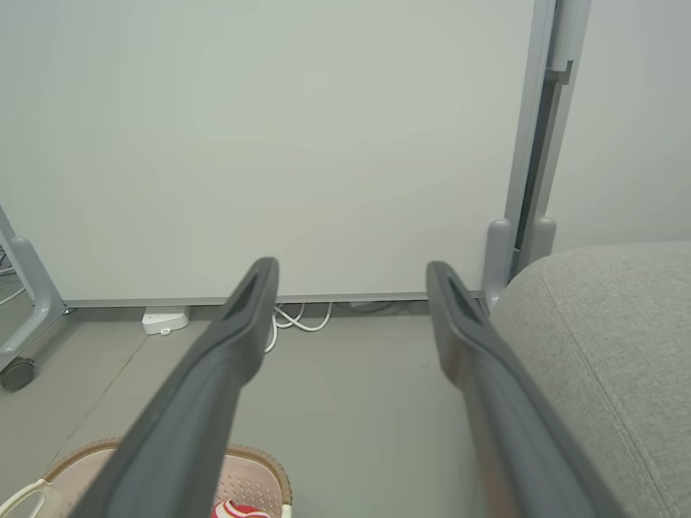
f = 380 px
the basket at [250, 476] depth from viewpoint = 0.440 m
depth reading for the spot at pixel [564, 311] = 0.323 m
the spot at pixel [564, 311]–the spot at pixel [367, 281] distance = 0.464 m
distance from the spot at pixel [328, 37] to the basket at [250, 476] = 0.591 m
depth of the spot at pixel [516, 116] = 0.576 m
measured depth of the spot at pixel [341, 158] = 0.630 m
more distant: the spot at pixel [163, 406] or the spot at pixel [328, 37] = the spot at pixel [328, 37]
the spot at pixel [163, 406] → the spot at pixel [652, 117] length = 0.755 m
